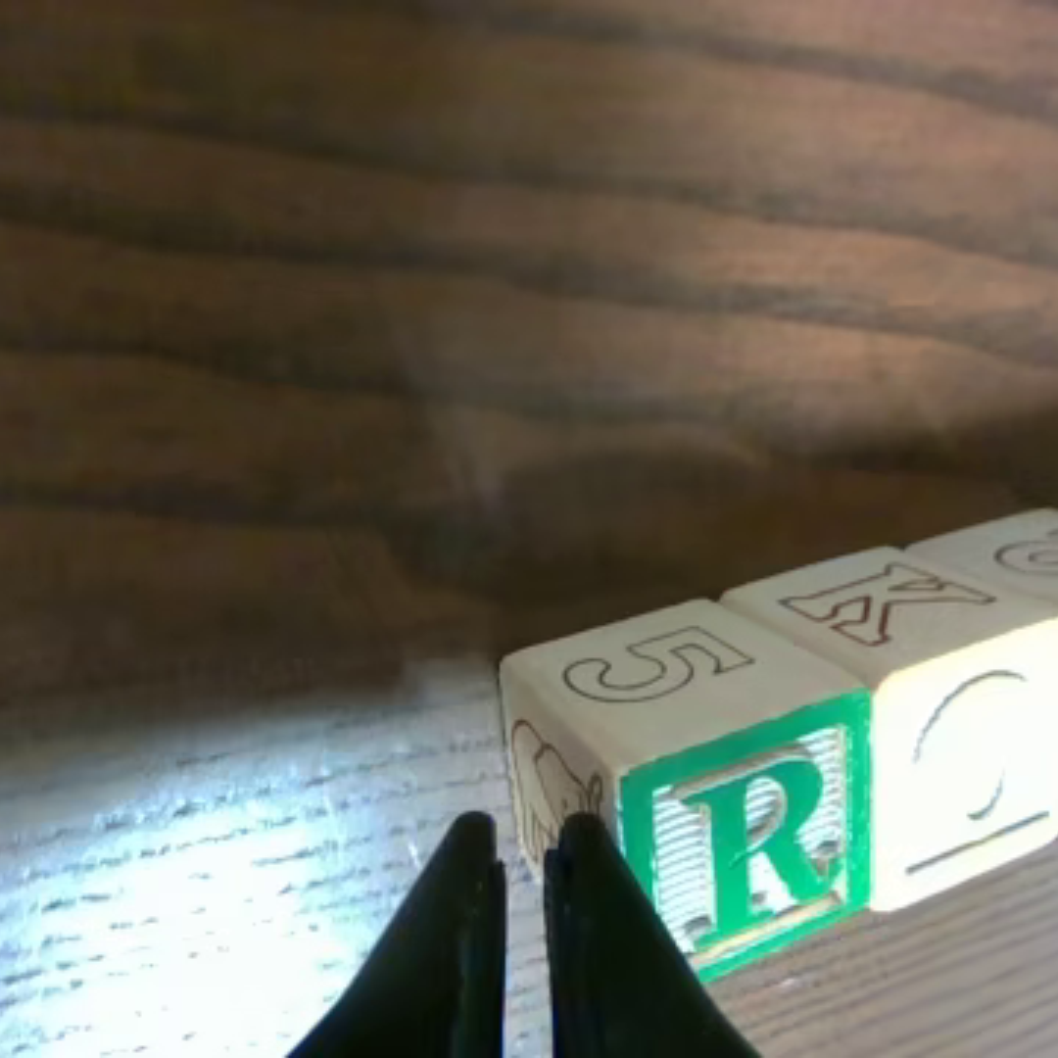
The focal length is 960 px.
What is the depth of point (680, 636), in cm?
11.2
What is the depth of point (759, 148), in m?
0.11
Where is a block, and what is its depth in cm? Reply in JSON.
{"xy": [965, 650], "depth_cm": 10.1}
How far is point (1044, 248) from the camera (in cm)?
13.1
